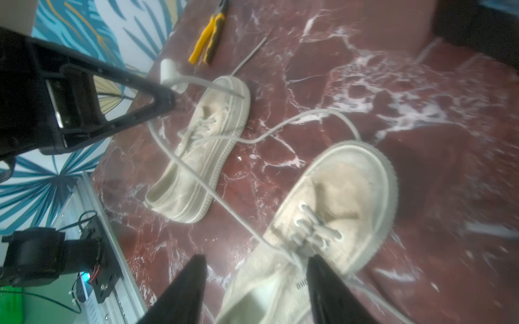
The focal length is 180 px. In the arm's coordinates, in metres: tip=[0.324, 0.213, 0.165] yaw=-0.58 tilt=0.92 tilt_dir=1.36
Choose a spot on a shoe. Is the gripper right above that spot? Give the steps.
Shoe: at (177, 197)
Where the gripper would land: (297, 251)
Gap right in the image ≈ -0.175 m
Gap up in the image ≈ 0.061 m
Image right, in the arm's axes = (cos(yaw), sin(yaw)) = (cos(-0.58), sin(-0.58)) = (0.836, -0.548)
Image up, in the arm's axes = (-sin(yaw), cos(yaw)) = (0.548, 0.836)
Move = gap right × image right + gap up × image up = -0.175 × (0.836, -0.548) + 0.061 × (0.548, 0.836) = (-0.113, 0.147) m
New position = tip + move = (0.324, 0.213) + (-0.113, 0.147) = (0.211, 0.360) m
Length of the move = √((-0.113)² + 0.147²) = 0.185 m
Lined up (within 0.02 m)? 0.185 ≥ 0.02, so no
